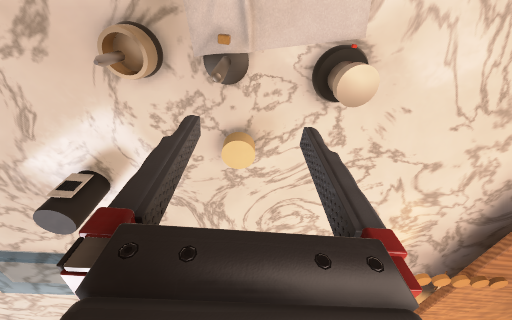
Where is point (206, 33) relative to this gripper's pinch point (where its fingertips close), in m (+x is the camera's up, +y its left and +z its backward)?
(0.283, 0.116, -0.335)

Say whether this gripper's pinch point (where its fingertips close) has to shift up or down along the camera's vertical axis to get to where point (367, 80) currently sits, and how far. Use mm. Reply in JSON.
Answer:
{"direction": "up", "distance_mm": 149}

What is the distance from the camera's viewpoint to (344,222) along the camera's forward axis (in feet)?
0.293

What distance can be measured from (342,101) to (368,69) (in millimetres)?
78

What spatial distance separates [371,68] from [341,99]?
81 millimetres

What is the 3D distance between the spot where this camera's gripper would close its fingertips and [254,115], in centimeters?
47.1

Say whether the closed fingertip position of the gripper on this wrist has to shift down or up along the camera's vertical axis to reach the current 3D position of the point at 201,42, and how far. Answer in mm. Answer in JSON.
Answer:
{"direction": "up", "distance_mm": 266}

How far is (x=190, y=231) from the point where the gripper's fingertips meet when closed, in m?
0.116

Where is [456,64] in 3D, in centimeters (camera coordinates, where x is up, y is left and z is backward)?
(25.5, -53.5, -55.3)

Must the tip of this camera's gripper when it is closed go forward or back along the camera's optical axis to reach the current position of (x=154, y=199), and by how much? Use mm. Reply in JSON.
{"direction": "back", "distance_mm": 81}

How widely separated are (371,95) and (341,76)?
8.7 cm

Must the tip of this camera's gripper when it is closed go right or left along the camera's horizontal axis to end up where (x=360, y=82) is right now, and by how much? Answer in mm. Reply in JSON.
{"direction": "right", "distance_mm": 230}

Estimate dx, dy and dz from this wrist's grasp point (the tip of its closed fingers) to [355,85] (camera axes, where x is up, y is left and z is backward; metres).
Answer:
(0.140, -0.221, -0.287)

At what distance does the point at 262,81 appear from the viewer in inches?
22.40

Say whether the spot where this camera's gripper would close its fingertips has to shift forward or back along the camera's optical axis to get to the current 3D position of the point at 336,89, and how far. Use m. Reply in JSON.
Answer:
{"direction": "forward", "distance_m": 0.293}

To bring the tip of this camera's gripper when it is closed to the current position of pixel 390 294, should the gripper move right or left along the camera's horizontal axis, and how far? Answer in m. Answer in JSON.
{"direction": "right", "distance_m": 0.037}

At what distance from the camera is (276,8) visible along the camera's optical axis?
0.477 m

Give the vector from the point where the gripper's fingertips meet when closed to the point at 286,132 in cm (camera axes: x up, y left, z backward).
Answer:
(6.4, -10.0, -49.2)

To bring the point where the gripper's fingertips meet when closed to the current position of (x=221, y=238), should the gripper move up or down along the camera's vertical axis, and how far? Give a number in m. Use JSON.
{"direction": "down", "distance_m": 0.046}

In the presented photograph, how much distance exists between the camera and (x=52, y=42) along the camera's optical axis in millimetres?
508
